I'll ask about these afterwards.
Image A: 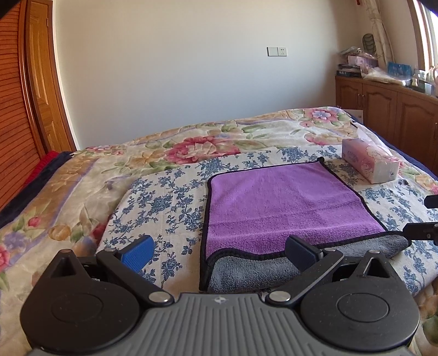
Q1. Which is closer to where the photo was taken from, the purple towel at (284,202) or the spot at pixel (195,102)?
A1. purple towel at (284,202)

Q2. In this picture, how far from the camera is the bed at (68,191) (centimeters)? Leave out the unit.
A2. 50.1

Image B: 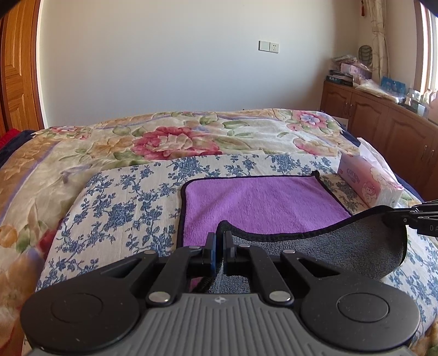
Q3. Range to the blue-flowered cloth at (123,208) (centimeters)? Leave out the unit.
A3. 30.3

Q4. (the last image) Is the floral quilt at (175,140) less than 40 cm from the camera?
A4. no

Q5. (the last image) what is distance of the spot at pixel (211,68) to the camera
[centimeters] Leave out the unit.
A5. 132.7

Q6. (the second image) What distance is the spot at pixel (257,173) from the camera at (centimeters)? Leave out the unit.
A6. 42.2

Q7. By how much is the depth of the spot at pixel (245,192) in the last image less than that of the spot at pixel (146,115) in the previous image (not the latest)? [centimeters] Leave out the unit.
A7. 118.6

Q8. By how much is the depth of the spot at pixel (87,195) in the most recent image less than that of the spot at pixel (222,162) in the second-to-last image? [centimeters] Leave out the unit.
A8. 21.7

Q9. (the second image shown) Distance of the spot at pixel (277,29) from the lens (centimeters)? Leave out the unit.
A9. 118.8

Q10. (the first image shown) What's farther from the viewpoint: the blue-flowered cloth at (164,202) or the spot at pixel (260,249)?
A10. blue-flowered cloth at (164,202)

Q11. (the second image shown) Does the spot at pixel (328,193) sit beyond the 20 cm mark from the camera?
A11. yes

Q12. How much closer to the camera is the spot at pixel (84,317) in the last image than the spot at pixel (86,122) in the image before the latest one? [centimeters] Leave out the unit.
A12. 142.4

